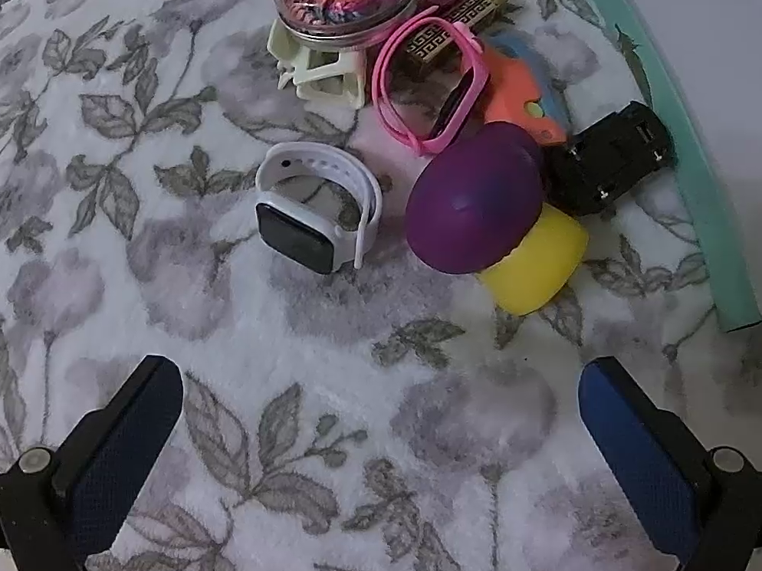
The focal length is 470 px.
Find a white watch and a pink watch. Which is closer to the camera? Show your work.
White watch: pixel (292, 229), depth ≈ 18.1 cm
Pink watch: pixel (462, 98), depth ≈ 20.8 cm
Compare the depths: 18.1 < 20.8
Closer to the camera: white watch
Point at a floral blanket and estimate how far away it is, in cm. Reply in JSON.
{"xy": [381, 496], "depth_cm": 16.8}
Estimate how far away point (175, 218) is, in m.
0.214
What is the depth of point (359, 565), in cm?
15.6
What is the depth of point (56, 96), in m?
0.247
